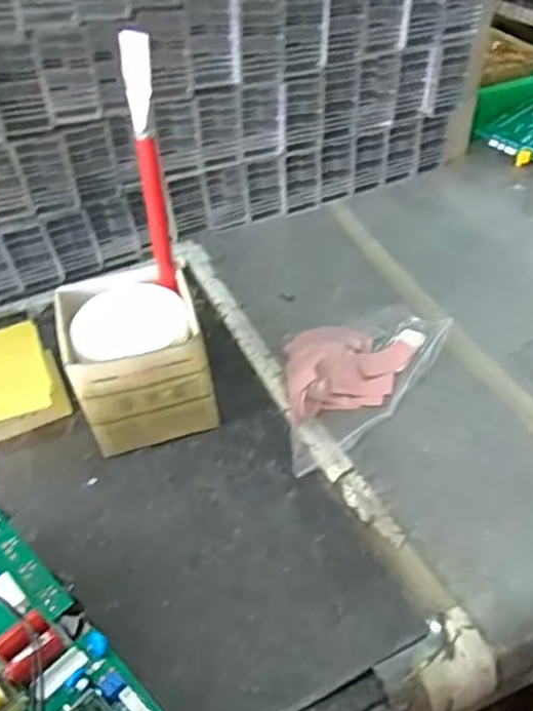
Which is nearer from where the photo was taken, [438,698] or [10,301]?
[438,698]

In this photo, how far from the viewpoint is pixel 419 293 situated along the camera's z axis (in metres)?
0.683

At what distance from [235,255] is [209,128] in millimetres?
148

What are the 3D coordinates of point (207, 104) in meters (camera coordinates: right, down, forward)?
(-0.065, -0.275, 0.688)

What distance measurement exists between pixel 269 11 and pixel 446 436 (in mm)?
457

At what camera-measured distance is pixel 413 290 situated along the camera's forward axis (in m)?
0.685

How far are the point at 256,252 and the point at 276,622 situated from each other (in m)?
0.465

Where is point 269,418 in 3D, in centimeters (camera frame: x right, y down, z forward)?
(0.2, 5.7, 55.9)

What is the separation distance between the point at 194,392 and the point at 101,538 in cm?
13.8

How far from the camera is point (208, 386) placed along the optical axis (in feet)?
1.714

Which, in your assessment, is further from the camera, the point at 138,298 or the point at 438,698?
the point at 138,298

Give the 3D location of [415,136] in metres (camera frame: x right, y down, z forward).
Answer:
(0.198, -0.290, 0.829)

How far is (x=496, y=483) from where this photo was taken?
486 mm

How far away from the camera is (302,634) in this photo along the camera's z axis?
409 mm

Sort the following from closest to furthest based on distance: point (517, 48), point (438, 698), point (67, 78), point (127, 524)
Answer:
point (438, 698) < point (127, 524) < point (67, 78) < point (517, 48)

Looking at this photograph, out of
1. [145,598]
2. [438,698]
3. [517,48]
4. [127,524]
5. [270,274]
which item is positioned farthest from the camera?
[517,48]

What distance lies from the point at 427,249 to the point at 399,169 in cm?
16.5

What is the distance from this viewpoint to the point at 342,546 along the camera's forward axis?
1.487 ft

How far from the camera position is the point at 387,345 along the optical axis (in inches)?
24.02

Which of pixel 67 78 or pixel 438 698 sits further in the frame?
pixel 67 78

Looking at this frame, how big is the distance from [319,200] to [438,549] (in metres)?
0.520

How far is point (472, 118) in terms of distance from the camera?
0.866m

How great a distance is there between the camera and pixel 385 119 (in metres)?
0.786
